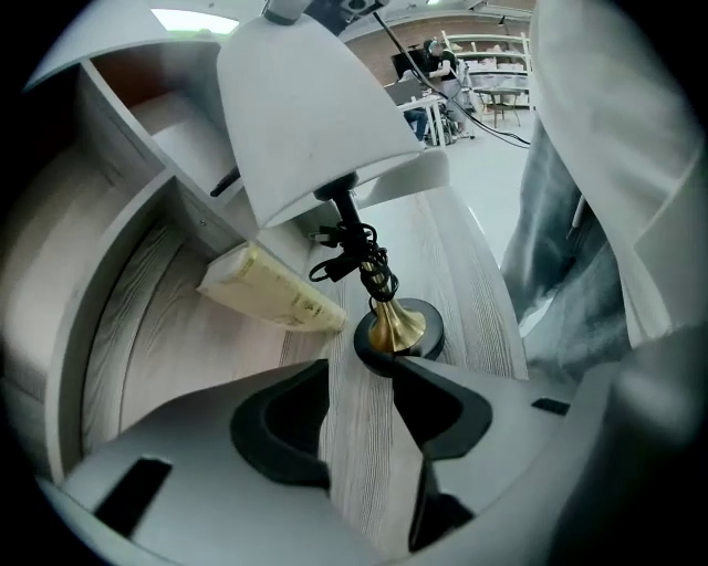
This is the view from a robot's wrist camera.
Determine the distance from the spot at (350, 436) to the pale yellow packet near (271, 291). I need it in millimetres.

around 261 mm

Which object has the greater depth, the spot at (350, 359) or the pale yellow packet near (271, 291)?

the spot at (350, 359)

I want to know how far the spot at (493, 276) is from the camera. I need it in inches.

around 10.1 in

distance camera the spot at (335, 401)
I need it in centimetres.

around 25.7 cm

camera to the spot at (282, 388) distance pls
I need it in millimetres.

around 56 mm

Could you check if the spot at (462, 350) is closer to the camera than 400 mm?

yes

